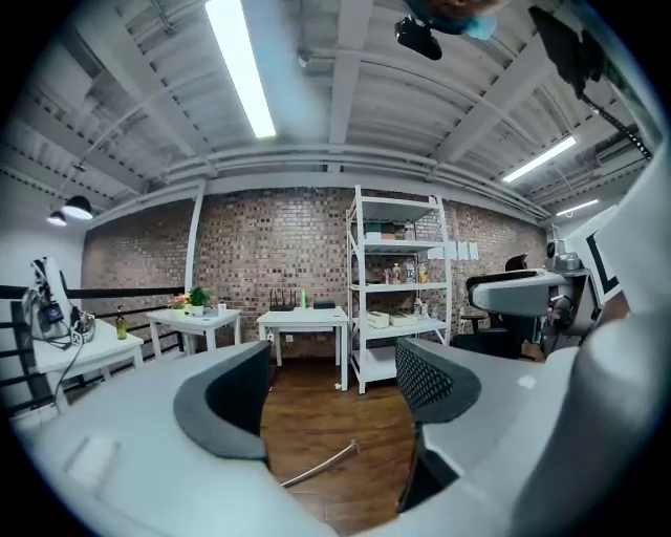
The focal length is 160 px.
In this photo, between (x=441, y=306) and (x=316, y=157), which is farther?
(x=441, y=306)

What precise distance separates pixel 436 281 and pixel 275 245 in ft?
7.668

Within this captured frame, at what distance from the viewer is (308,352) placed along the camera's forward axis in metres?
1.868

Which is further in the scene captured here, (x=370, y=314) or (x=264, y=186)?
(x=264, y=186)

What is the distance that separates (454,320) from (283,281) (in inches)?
102.98

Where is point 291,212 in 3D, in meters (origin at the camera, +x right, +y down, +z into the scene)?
(-0.568, -0.714, 2.023)

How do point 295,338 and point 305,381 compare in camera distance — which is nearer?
point 305,381

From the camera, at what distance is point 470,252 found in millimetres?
2199

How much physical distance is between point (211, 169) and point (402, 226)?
2781 millimetres

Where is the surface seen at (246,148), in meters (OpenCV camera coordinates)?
(-1.018, -1.367, 1.456)

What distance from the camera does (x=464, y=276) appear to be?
7.044 ft

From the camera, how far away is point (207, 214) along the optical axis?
191.4cm

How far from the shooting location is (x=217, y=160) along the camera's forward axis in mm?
1728

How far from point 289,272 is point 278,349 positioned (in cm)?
99.4

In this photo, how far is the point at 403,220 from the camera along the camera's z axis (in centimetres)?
200.4

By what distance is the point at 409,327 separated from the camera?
1399mm

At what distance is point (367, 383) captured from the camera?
4.614 ft
